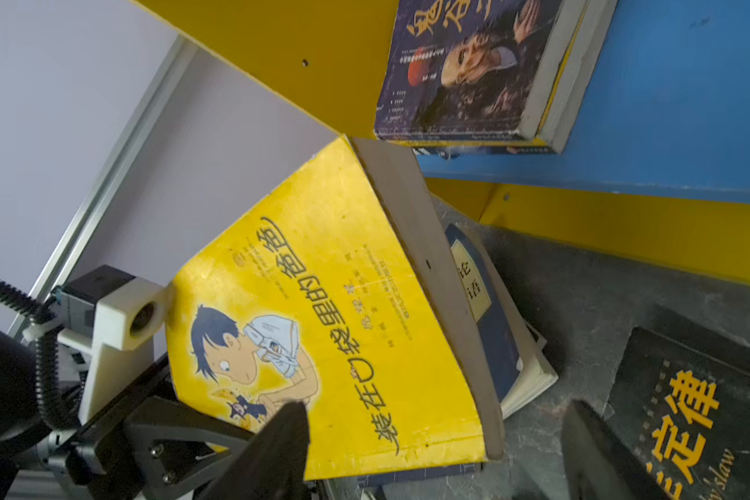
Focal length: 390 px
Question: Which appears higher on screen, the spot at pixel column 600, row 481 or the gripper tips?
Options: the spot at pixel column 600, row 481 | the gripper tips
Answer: the gripper tips

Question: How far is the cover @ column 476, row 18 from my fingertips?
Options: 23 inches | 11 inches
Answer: 11 inches

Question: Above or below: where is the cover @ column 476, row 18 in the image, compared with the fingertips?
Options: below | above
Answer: above

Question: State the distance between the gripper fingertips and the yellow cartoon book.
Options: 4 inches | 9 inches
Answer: 4 inches

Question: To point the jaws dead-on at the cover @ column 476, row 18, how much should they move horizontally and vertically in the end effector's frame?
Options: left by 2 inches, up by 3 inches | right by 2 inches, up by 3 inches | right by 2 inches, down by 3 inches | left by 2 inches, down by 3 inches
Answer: right by 2 inches, up by 3 inches

